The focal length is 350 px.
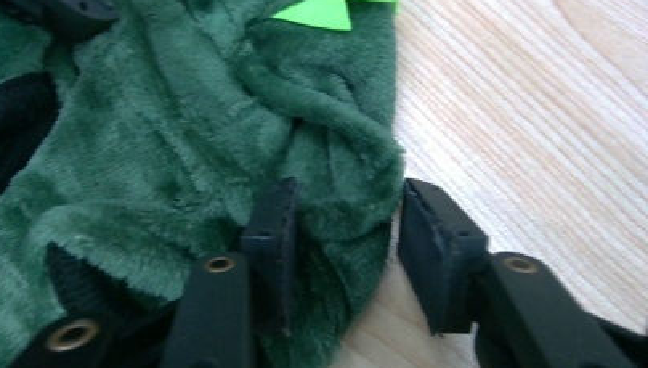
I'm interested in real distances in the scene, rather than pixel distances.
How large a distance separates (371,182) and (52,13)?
100 mm

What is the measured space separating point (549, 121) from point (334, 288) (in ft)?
0.295

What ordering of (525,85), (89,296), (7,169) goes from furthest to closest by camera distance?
1. (525,85)
2. (7,169)
3. (89,296)

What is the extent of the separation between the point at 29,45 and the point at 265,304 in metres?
0.104

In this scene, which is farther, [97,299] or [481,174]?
[481,174]

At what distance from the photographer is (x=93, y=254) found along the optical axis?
0.073 meters

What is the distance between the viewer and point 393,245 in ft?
0.308

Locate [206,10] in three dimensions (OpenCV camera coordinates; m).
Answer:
(-0.040, -0.059, 0.117)

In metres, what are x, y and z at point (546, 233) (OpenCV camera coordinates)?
(0.068, 0.015, 0.107)

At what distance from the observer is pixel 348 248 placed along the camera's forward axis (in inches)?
3.47

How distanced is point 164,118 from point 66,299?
5.1cm

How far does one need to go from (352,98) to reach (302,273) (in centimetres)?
5.0

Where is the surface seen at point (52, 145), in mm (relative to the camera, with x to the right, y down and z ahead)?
(-71, -10, 90)

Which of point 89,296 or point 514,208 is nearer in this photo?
point 89,296

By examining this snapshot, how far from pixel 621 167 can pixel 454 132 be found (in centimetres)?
5.1

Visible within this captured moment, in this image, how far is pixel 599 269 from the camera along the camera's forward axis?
0.104 m

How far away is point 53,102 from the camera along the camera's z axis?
10.2 cm

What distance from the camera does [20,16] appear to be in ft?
0.316

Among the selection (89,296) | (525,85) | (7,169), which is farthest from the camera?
(525,85)

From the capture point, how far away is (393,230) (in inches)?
3.71

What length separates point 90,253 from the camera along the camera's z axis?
0.073m

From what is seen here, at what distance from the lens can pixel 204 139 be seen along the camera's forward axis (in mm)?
98

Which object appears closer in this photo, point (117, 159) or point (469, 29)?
point (117, 159)
